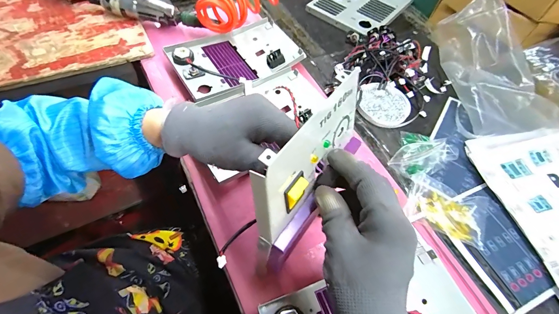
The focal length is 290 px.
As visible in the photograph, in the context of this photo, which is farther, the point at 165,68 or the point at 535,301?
the point at 165,68

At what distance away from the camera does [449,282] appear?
347mm

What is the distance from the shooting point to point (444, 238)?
0.420 meters

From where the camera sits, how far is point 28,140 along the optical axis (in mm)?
279

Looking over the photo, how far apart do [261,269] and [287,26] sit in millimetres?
547

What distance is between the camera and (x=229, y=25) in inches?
22.27

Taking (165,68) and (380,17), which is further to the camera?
(380,17)

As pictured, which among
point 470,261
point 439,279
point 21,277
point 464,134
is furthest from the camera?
point 464,134

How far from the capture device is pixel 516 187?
0.469 metres

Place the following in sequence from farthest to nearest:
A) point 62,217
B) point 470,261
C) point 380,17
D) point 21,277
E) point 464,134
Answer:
point 62,217 > point 380,17 > point 464,134 > point 470,261 > point 21,277

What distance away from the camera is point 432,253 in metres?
0.364

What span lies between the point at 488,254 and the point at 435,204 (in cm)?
9.3

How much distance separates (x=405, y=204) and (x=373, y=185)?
0.242 m

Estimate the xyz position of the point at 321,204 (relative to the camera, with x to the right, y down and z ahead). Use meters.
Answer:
(0.035, 0.040, 0.241)

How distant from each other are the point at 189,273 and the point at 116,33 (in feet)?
1.619

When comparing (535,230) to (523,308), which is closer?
(523,308)

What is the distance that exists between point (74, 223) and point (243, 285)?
778 mm

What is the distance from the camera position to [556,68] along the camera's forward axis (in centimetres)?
51.0

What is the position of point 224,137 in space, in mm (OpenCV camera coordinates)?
(-48, -17, 252)

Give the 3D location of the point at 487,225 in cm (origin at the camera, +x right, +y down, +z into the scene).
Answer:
(30.8, 10.2, 42.6)

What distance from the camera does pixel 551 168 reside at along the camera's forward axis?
49.8cm

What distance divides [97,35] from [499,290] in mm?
811

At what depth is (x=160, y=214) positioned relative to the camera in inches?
40.88
